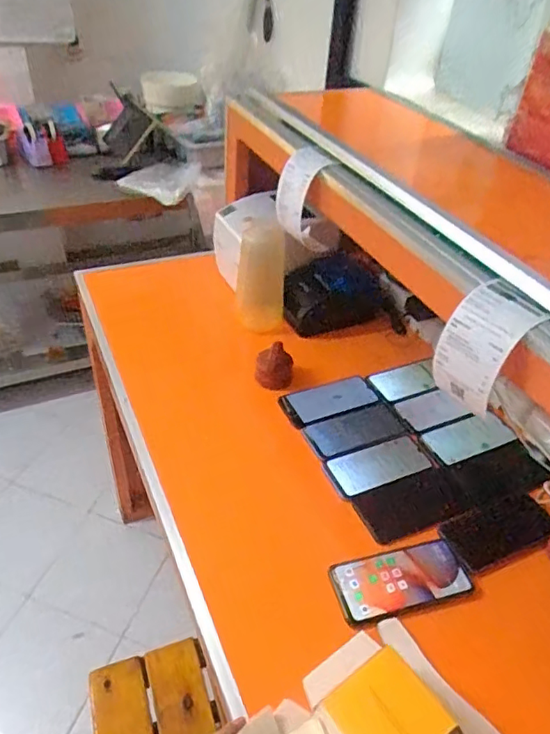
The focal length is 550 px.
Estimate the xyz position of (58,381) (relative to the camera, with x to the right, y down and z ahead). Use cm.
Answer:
(-74.0, 5.1, 188.0)

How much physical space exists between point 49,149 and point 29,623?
1.392 meters

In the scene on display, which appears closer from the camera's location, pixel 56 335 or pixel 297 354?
pixel 297 354

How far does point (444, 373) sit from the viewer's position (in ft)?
1.988

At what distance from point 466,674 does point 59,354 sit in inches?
64.78

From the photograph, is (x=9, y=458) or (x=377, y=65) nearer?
(x=377, y=65)

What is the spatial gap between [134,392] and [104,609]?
580 millimetres

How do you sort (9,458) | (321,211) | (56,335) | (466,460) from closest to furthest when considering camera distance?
(466,460)
(321,211)
(9,458)
(56,335)

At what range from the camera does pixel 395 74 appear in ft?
3.737

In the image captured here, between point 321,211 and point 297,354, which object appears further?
point 297,354

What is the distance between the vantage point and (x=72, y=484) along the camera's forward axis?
5.546 ft

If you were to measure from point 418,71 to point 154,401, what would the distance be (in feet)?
3.140

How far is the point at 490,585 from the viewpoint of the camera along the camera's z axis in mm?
680

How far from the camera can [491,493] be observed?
0.785 metres

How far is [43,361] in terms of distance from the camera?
6.191 ft

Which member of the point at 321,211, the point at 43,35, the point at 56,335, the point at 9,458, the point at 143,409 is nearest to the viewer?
the point at 321,211

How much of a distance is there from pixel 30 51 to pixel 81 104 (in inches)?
10.62

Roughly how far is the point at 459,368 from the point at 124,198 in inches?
50.81

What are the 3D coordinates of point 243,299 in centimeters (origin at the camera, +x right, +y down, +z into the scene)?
(-6.2, -13.2, 107.2)

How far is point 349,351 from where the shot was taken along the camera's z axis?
3.521ft

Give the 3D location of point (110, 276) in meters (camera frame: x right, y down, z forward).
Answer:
(-0.359, -0.198, 1.197)

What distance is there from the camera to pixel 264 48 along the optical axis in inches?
59.72

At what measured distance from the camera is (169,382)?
4.525ft
